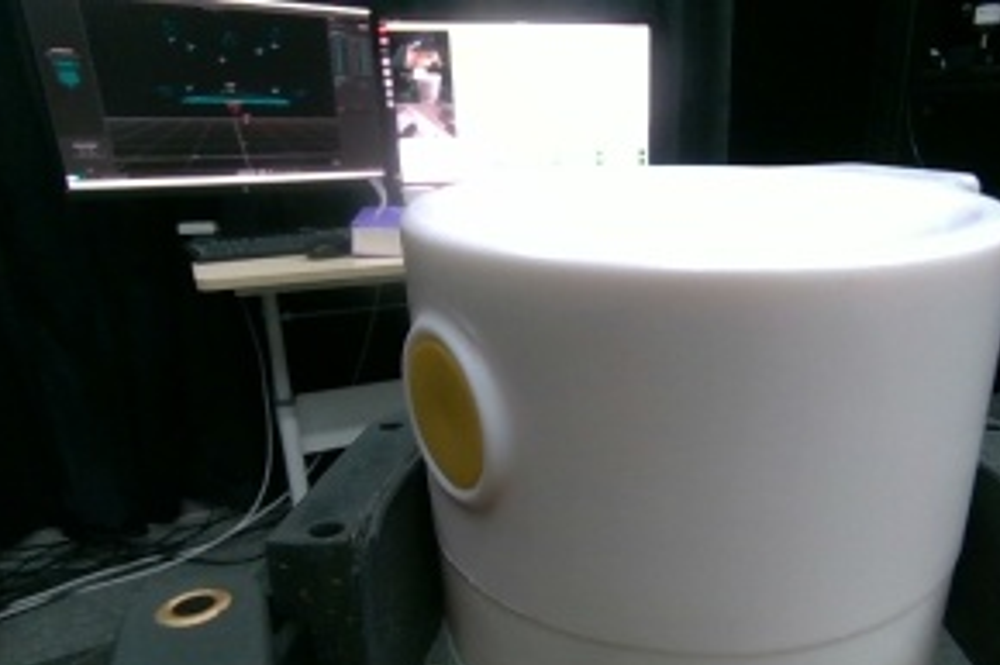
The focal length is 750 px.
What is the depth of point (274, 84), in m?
1.495
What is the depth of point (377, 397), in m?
1.786
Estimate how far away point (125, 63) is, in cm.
134.9
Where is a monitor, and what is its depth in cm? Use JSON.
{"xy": [208, 94], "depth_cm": 143.3}
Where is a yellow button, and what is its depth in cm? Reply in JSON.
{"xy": [443, 397], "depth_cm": 6.0}
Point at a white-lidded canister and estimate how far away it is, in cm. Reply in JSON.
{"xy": [701, 349], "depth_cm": 4.9}
